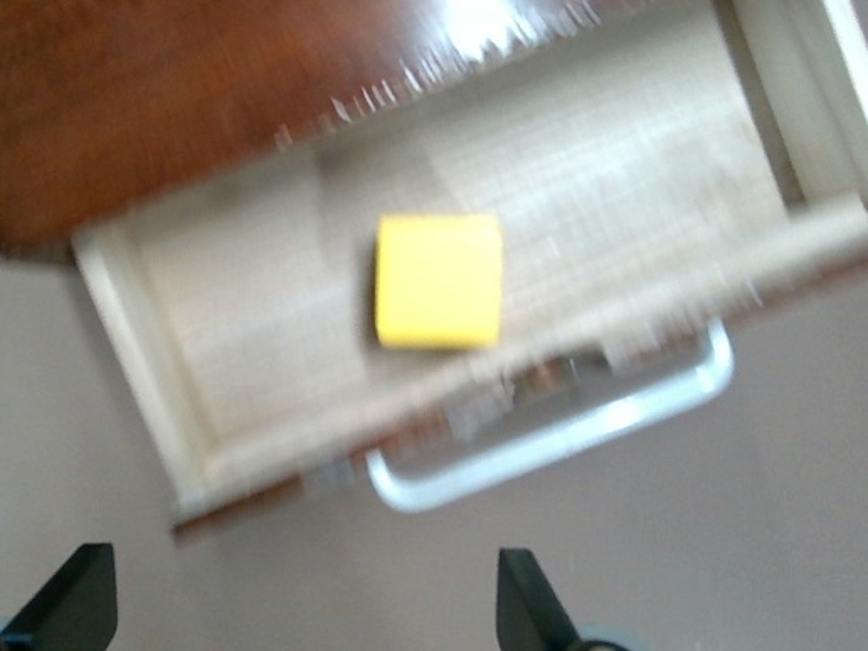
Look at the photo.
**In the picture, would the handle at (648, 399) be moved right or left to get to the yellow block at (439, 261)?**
Left.

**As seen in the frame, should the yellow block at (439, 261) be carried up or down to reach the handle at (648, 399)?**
Down.

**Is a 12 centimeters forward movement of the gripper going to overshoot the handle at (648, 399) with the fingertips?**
No.

